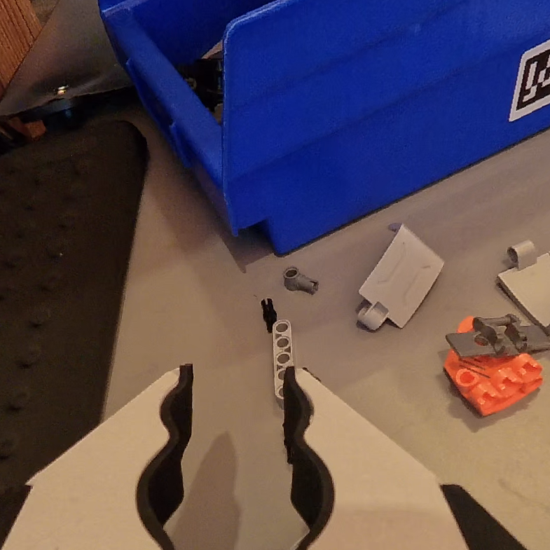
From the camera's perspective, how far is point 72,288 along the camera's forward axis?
0.847 ft

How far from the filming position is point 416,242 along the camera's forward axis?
0.778 ft

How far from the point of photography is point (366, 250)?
26.7 centimetres

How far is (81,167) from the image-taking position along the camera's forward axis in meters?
0.326

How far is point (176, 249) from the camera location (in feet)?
0.965

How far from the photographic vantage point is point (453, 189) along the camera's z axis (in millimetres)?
284

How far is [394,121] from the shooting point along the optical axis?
251 mm

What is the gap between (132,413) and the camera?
106mm

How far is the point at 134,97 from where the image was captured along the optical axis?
0.411m
